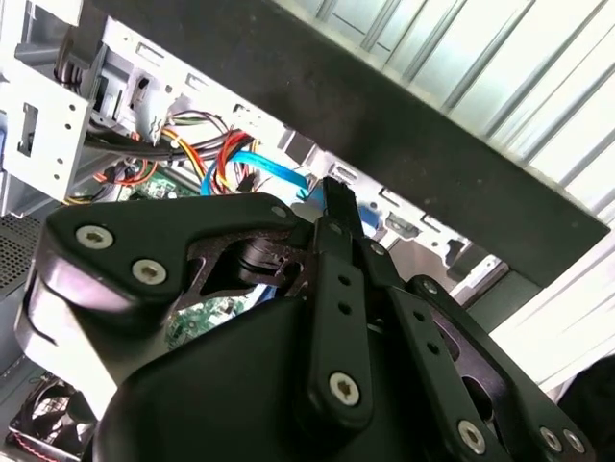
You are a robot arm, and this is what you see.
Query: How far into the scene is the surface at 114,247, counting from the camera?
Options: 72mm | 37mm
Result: 72mm
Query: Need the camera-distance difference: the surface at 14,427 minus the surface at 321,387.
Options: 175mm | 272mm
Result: 272mm
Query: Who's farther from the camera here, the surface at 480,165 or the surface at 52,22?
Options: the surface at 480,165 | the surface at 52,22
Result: the surface at 52,22
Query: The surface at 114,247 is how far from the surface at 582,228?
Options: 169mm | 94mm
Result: 169mm
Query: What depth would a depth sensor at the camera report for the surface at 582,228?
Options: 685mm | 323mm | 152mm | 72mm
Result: 152mm
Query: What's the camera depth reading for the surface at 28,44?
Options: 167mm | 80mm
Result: 167mm
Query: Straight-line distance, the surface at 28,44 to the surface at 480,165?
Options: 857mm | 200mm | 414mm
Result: 200mm
